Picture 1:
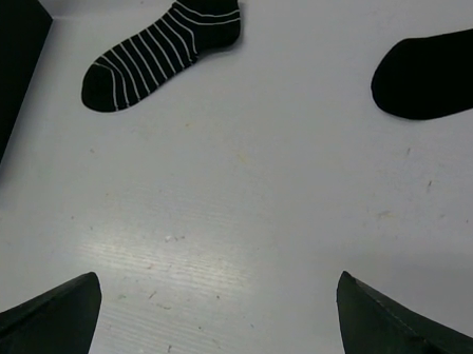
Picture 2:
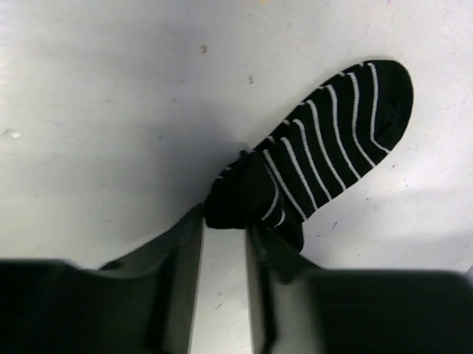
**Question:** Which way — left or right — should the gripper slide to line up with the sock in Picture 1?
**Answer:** Right.

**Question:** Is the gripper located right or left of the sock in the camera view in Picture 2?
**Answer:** Left.

